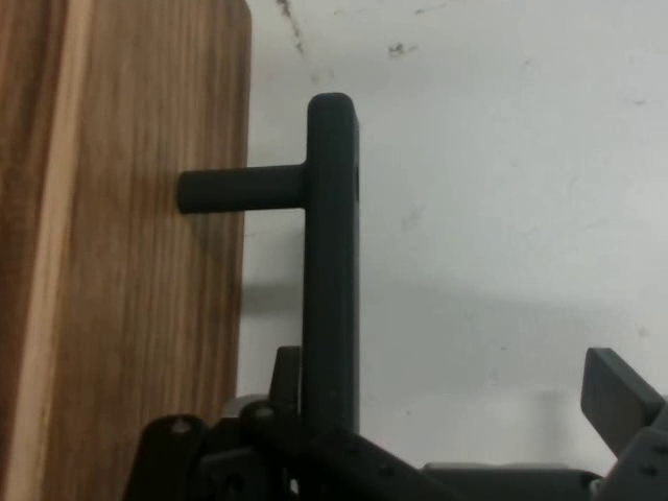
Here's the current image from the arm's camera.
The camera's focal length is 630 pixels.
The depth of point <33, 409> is 13.1 centimeters.
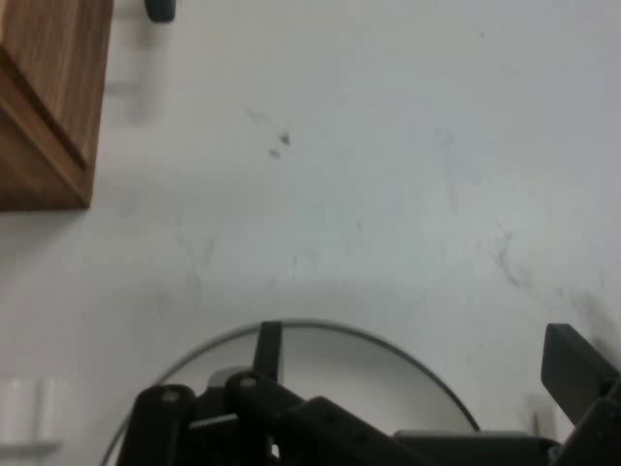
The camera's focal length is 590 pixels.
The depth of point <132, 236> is 33.7 centimeters.
